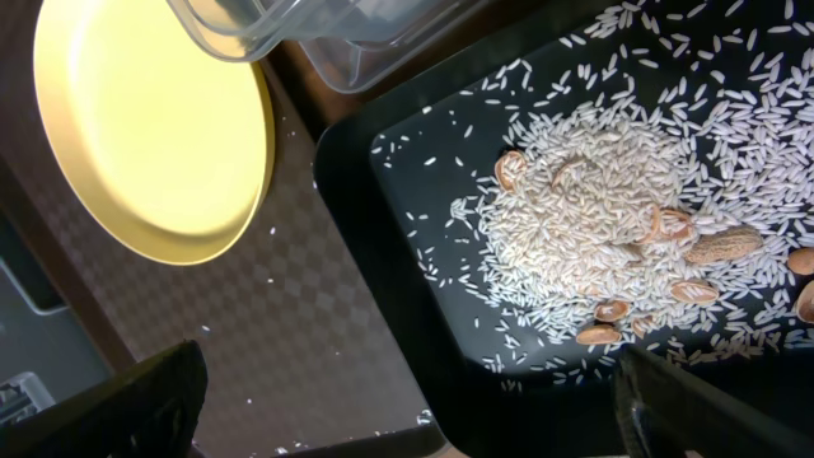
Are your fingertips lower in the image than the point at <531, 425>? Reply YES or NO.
NO
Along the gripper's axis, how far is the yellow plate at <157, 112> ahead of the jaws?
About 20.1 cm
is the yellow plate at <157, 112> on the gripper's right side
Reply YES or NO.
NO
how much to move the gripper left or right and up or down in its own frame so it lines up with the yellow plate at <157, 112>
Left by 16.2 cm / up by 2.8 cm
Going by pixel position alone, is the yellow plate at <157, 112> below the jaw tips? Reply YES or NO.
NO
